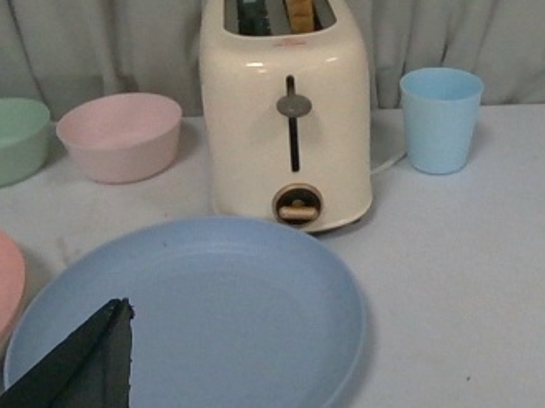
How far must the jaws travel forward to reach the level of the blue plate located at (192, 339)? 24.9 cm
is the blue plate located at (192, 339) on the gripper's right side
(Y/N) N
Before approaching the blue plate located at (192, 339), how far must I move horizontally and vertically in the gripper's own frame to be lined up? left by 9.7 cm and down by 26.4 cm
